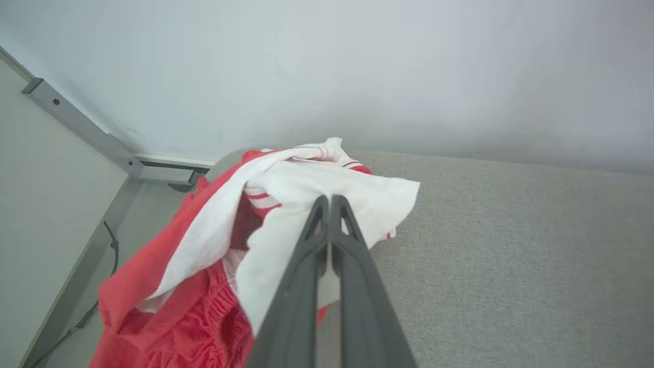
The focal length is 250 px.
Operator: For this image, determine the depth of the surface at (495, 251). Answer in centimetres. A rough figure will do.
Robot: About 23 centimetres from the camera.
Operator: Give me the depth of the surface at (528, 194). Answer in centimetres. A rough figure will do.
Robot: Estimated at 26 centimetres.
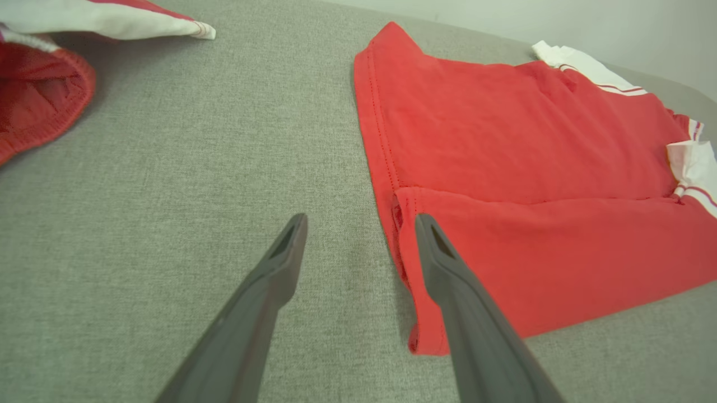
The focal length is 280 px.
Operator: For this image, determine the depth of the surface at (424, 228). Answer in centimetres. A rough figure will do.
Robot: About 9 centimetres from the camera.
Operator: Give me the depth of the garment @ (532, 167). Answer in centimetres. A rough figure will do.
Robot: Estimated at 20 centimetres.
